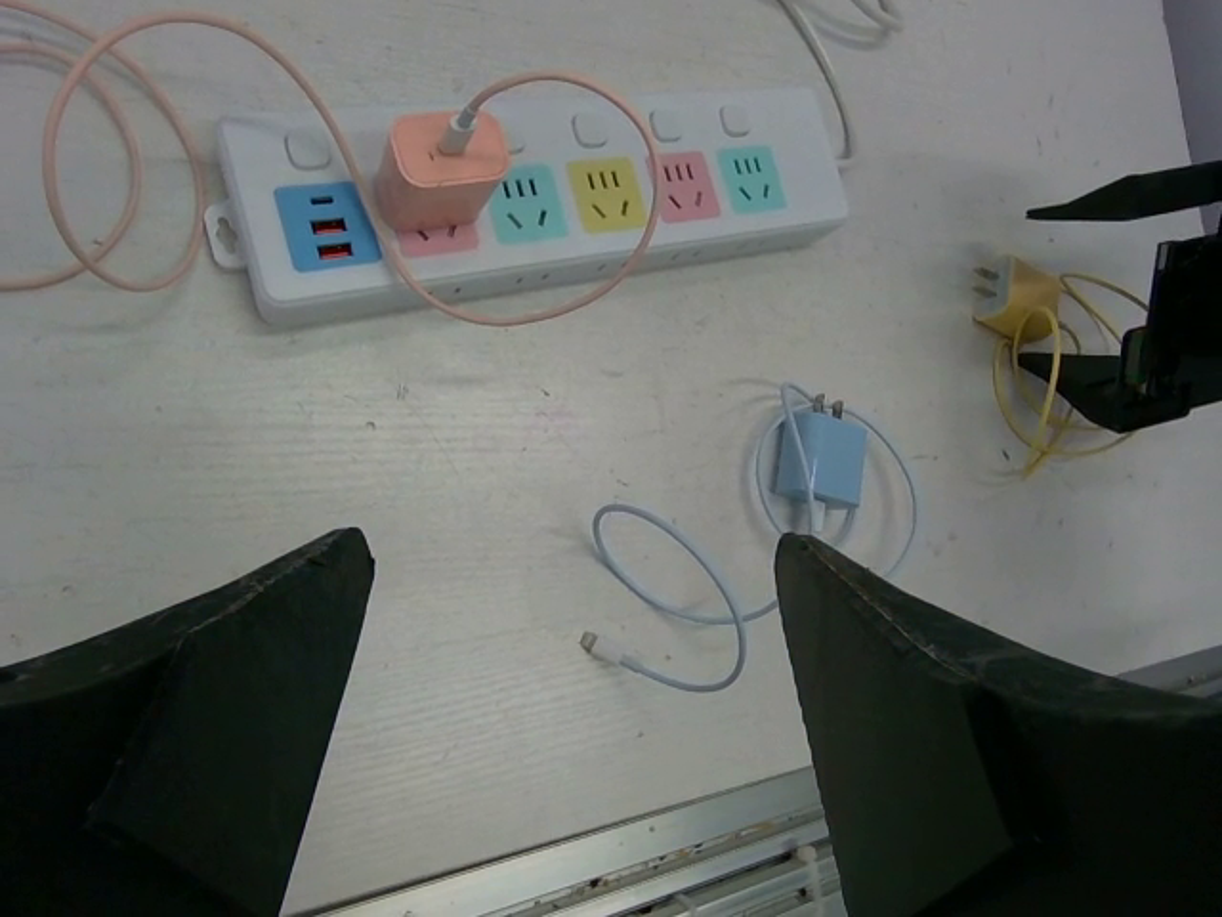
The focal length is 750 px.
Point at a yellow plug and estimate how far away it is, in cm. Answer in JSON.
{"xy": [1012, 287], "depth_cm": 45.6}
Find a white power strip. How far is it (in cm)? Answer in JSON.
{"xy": [753, 180], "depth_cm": 37.9}
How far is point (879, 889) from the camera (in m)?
0.097
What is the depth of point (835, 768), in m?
0.114
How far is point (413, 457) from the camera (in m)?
0.325
